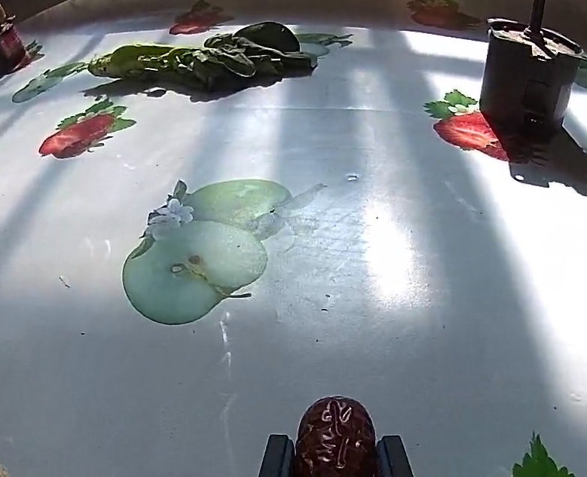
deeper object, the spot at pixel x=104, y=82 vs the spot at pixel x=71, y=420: spot at pixel x=104, y=82
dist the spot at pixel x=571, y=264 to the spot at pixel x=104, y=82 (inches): 14.8
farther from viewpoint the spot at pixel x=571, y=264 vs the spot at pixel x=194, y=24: spot at pixel x=194, y=24
